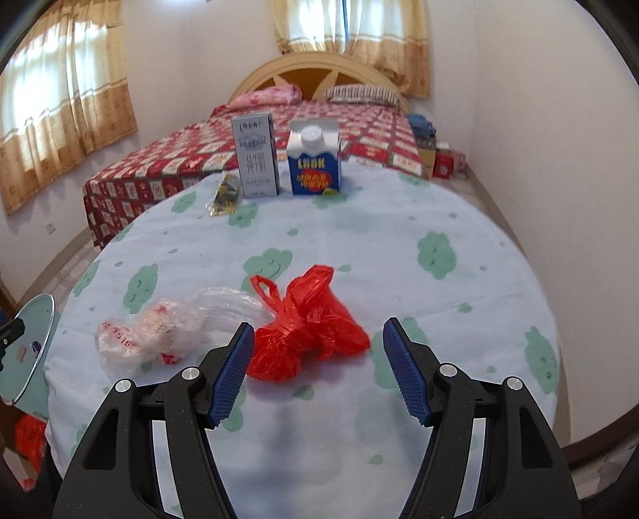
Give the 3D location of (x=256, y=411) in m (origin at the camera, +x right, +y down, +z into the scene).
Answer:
(-0.039, 0.097, 0.136)

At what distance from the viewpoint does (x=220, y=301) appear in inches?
7.57

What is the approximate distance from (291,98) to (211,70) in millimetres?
1325

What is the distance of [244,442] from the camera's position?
4.61 inches

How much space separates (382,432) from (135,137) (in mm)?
2822

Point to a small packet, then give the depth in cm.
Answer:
(224, 196), 34.7 cm

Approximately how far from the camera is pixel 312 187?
0.353m

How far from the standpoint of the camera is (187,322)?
0.535 ft

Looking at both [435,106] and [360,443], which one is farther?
[435,106]

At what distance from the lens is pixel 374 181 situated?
37.6cm

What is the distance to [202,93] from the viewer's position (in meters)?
2.248

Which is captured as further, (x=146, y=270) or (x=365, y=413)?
(x=146, y=270)

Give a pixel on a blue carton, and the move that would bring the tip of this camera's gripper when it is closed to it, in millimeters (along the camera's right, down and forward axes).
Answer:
(316, 160), offset (-2, -178, 193)

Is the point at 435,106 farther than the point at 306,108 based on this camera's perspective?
Yes

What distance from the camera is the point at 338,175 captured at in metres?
0.342

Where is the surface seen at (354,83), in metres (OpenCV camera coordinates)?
(0.359, -1.675, 1.845)

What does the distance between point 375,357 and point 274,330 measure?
0.074m

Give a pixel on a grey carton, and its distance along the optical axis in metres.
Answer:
[256, 156], 0.325 metres

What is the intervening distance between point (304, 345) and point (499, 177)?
189.4 centimetres

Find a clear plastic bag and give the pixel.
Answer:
(168,327)

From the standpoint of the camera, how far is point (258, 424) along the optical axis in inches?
5.04

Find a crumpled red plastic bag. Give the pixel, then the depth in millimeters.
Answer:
(308, 335), 146 millimeters
